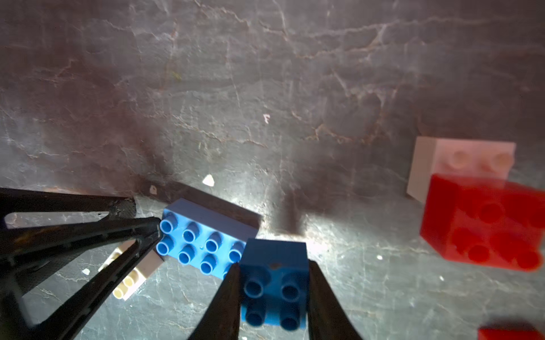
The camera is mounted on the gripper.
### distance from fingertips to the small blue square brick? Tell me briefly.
approx 0.3in

